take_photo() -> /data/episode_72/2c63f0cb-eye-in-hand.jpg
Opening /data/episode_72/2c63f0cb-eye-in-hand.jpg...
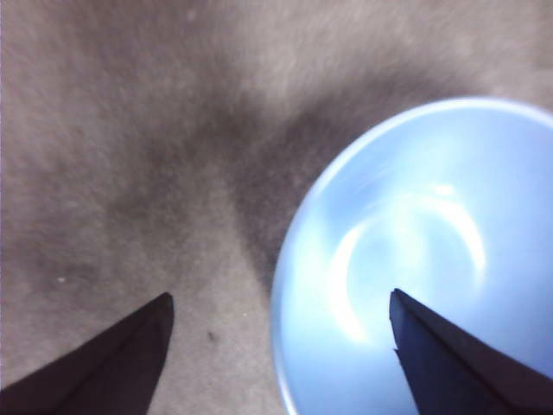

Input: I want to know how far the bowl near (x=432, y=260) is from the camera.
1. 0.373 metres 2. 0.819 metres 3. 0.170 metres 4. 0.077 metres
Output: 3.
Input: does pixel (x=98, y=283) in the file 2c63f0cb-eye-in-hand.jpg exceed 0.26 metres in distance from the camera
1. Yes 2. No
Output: 2.
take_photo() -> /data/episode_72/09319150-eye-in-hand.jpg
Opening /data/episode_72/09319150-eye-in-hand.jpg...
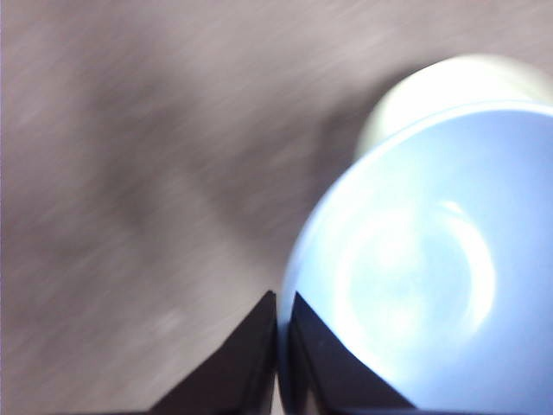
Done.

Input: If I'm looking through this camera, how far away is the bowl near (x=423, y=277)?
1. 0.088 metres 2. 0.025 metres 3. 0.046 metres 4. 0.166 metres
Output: 4.
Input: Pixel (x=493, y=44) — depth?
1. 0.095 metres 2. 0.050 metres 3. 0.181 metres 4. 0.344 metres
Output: 4.
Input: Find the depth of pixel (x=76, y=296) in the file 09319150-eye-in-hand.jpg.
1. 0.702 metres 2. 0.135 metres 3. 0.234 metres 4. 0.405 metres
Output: 3.
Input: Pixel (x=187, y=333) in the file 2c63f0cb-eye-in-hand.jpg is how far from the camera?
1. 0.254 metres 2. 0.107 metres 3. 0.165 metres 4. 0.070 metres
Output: 3.
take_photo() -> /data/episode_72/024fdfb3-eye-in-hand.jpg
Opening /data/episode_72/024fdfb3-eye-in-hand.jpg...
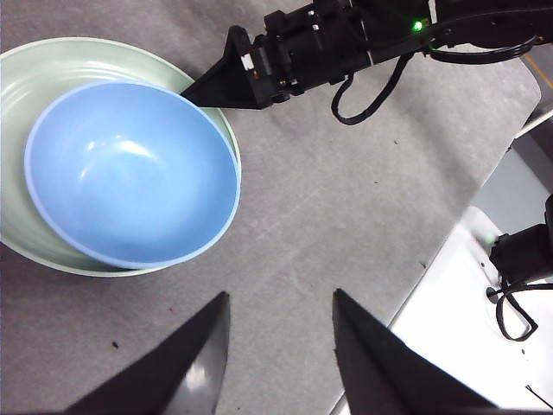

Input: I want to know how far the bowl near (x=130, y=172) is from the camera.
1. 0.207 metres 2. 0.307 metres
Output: 2.
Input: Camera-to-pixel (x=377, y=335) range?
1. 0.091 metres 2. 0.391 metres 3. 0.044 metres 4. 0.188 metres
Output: 1.
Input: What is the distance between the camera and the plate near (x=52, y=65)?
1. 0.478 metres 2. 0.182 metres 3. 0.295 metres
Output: 3.
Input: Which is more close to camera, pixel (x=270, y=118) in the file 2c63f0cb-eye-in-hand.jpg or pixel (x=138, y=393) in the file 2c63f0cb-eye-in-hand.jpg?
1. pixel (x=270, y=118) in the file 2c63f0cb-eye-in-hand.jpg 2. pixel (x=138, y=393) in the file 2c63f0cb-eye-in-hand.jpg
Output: 2.
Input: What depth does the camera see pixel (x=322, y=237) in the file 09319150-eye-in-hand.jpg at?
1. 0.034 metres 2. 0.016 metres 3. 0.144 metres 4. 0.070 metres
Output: 3.
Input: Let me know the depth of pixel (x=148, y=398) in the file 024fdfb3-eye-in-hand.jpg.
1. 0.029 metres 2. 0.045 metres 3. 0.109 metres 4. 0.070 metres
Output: 4.
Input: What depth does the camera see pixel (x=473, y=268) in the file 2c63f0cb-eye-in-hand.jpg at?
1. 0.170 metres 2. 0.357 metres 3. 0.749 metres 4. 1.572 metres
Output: 1.
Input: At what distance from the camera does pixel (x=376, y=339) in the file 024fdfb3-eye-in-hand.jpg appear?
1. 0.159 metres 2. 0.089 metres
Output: 2.
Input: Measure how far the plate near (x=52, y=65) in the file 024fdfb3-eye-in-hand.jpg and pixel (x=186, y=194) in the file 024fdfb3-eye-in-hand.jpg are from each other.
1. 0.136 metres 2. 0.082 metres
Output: 1.
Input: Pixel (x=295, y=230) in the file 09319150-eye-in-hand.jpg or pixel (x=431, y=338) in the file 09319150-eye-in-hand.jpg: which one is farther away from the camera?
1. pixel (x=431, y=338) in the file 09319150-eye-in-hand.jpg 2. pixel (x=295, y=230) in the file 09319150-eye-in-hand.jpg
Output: 2.
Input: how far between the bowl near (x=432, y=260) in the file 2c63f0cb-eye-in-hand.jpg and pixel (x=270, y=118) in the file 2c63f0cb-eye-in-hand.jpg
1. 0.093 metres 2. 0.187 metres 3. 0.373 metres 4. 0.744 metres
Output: 1.
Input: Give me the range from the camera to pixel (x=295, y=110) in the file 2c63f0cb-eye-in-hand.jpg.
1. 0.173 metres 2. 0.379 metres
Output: 1.
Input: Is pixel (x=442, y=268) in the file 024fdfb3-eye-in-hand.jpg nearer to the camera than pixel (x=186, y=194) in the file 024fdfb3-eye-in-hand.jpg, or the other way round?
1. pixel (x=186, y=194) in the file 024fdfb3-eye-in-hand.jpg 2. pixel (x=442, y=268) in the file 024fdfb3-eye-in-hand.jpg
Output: 1.
